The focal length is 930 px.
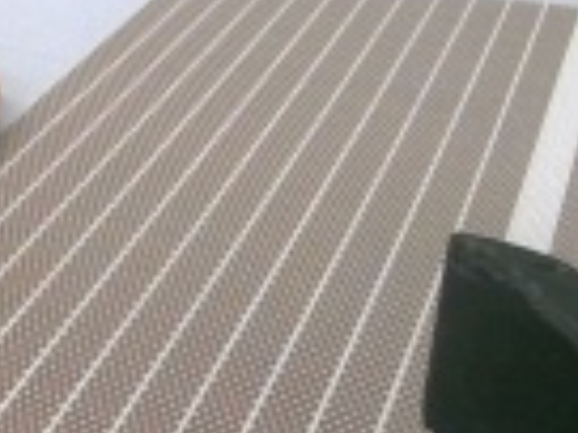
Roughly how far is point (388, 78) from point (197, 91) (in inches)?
2.53

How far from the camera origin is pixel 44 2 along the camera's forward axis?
1.192 ft

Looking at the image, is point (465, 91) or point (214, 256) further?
point (465, 91)

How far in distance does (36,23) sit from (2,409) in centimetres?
19.7

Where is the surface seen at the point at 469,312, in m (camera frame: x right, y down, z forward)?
(0.018, 0.010, 0.099)

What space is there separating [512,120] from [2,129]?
0.523 feet

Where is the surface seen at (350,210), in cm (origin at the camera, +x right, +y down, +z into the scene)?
(1.6, -0.2, 26.5)

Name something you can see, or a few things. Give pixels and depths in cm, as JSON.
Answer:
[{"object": "striped placemat", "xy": [380, 193], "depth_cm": 27.2}]

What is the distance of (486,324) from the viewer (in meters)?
0.10

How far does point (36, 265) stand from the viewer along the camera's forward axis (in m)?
0.24

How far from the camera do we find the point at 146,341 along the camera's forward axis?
0.711ft

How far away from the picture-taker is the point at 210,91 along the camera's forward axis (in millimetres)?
315

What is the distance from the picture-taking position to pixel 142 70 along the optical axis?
32.3 cm

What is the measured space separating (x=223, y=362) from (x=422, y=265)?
0.206ft

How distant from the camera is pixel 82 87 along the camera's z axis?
312 millimetres

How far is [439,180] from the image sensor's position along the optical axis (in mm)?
279

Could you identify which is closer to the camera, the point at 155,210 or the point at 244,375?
the point at 244,375

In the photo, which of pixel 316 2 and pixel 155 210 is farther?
pixel 316 2
